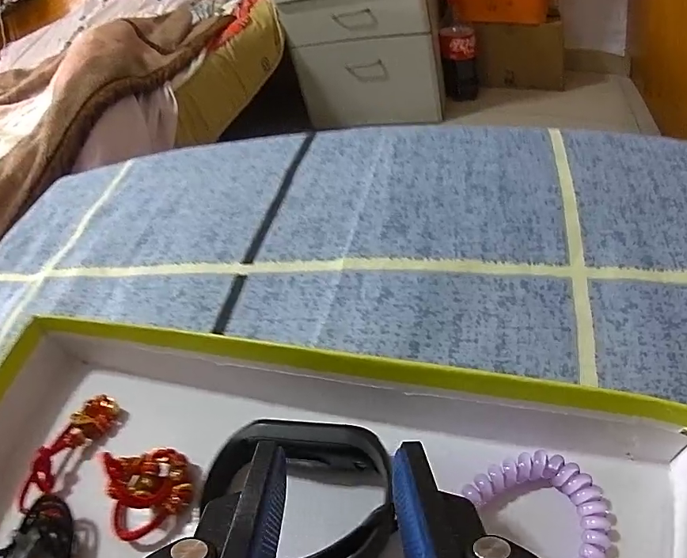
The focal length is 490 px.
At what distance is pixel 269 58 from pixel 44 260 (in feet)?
3.350

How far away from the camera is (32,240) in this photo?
1.057 feet

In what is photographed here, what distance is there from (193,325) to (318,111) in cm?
123.6

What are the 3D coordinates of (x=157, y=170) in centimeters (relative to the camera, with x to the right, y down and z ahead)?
(-13.7, -8.3, 33.9)

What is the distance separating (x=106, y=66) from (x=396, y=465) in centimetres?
86.8

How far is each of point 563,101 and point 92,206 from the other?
1.368 meters

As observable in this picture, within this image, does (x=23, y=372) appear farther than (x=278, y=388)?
Yes

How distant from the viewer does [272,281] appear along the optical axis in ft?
0.742

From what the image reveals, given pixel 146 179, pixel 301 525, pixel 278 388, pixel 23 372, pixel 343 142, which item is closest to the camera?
pixel 301 525

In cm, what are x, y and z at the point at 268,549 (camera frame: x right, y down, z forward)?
(-1.5, 5.3, 8.4)

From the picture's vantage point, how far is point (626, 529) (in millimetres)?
116

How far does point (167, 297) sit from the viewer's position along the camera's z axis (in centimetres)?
23.6

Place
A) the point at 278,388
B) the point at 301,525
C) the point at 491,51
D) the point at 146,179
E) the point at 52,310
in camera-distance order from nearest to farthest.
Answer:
the point at 301,525, the point at 278,388, the point at 52,310, the point at 146,179, the point at 491,51

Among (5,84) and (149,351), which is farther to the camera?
(5,84)

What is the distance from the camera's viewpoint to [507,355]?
0.174 m

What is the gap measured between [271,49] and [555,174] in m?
1.105

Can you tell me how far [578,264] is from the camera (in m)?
0.195

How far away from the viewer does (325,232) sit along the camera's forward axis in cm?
24.1

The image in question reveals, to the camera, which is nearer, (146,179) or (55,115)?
(146,179)

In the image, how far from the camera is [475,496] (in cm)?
13.1

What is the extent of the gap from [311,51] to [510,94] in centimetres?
60.8

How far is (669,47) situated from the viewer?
877 mm

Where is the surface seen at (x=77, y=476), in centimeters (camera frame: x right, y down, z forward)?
(-11.2, 8.0, 16.9)
